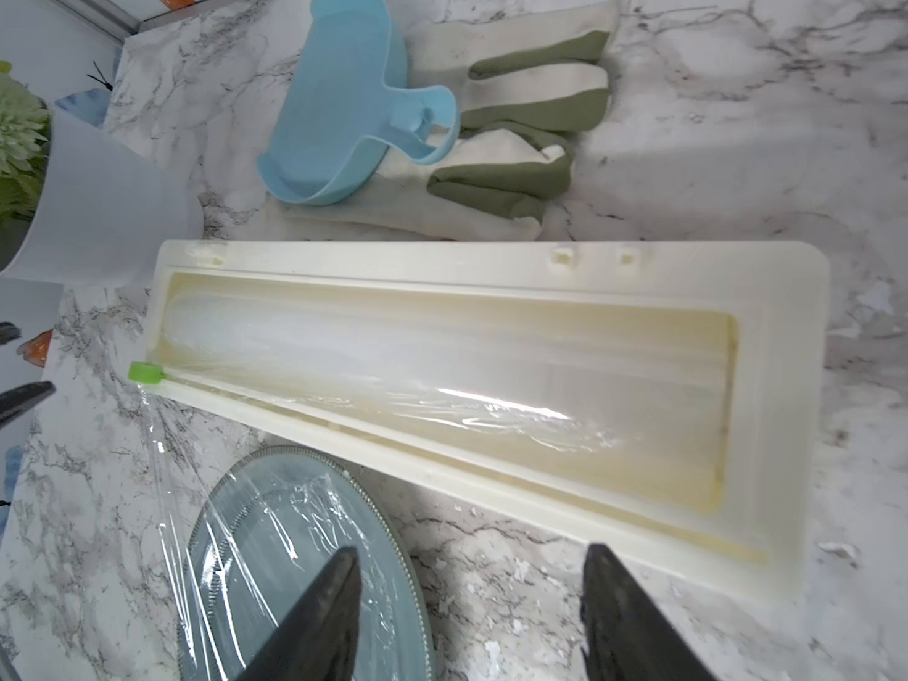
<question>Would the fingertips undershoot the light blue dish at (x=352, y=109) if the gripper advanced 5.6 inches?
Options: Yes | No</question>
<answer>Yes</answer>
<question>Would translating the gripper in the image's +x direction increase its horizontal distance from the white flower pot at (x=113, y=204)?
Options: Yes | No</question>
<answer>Yes</answer>
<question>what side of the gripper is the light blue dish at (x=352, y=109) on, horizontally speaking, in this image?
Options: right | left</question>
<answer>left</answer>
